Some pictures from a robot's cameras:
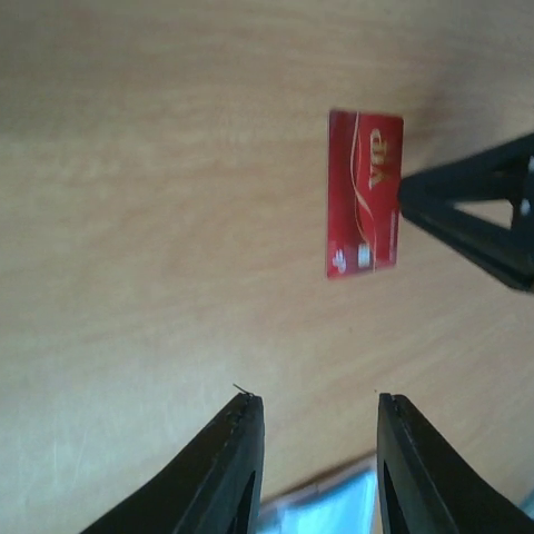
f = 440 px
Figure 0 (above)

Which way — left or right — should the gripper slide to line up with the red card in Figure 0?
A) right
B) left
A)
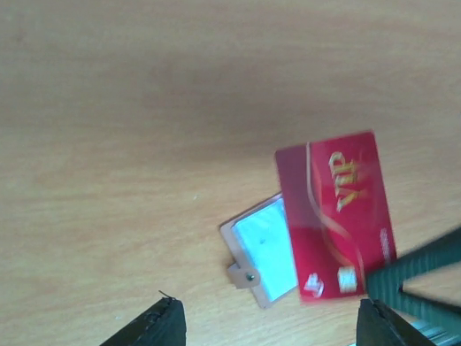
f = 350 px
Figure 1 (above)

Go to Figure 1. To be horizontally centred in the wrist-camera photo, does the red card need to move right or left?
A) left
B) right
A)
